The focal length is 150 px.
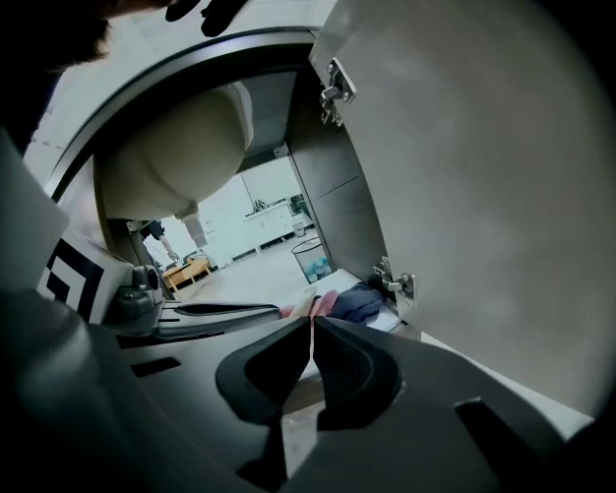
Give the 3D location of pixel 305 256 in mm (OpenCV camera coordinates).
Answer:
(-13, 53, 792)

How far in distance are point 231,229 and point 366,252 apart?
3682mm

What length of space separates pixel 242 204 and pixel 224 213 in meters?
0.482

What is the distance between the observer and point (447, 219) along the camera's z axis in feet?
0.336

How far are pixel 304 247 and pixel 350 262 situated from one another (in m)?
0.508

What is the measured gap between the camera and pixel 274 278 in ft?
4.525

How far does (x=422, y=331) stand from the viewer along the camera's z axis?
0.181 metres

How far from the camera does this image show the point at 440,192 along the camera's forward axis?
0.098m

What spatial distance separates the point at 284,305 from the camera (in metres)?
0.424

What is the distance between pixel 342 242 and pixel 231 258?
3.607m

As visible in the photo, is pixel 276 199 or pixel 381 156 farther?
pixel 276 199

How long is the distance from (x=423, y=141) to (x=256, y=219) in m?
3.181

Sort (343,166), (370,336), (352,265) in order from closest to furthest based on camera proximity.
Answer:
(370,336) < (343,166) < (352,265)

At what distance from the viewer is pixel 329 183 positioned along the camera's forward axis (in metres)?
0.337

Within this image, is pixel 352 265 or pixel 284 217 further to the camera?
pixel 284 217

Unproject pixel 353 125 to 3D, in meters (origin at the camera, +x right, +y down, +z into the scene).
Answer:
(0.055, -0.147, 0.146)

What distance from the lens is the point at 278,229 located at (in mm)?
3140

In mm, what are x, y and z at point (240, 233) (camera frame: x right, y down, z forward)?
(-1641, -309, 3453)

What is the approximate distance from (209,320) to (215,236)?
3624mm

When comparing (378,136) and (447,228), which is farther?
(378,136)

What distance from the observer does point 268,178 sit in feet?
11.468

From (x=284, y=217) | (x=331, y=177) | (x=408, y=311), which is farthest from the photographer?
(x=284, y=217)

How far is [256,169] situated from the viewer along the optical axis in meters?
3.390
